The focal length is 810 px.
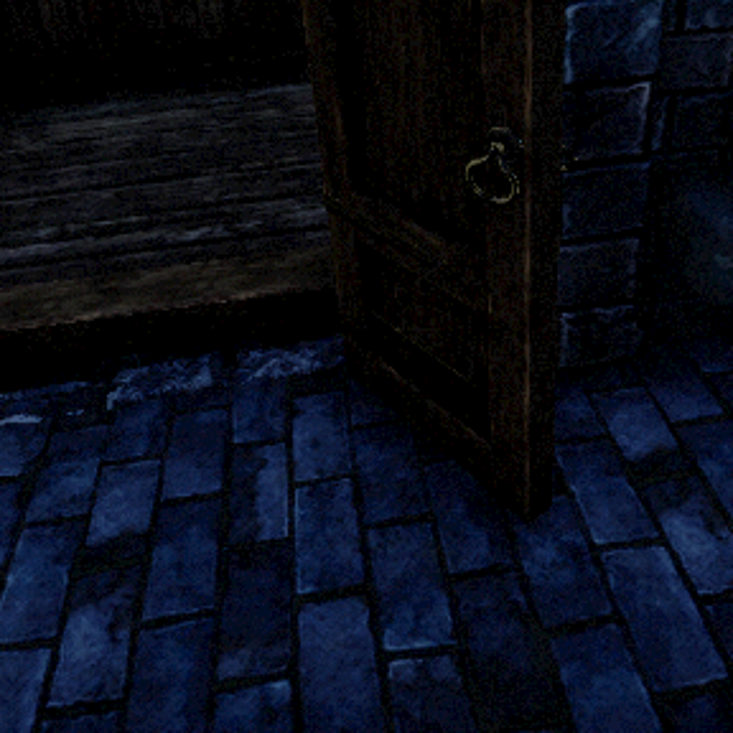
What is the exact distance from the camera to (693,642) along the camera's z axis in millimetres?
1965

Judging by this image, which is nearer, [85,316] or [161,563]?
[161,563]

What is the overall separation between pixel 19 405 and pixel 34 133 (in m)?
2.67

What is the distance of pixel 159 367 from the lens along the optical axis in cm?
296

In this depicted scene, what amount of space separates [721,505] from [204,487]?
141 cm

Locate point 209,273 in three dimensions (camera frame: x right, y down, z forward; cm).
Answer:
(-61, -39, 321)

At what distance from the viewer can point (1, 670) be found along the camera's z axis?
2.09 meters

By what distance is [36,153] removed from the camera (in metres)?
4.57

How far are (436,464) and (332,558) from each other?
1.36 ft

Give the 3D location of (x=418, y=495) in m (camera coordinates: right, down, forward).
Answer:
(0.15, 0.33, 2.37)

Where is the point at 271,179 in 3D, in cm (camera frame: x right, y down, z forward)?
(-48, -97, 403)

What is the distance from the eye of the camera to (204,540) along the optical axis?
2320 millimetres

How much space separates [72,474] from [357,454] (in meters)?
0.85

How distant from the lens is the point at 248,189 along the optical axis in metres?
3.96

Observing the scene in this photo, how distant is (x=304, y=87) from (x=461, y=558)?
12.3 feet

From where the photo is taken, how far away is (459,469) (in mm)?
2424

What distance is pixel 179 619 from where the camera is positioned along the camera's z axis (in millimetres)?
2145

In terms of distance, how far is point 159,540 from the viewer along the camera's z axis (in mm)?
2334

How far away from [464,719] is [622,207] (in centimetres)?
138

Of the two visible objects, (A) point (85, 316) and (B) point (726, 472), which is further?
(A) point (85, 316)
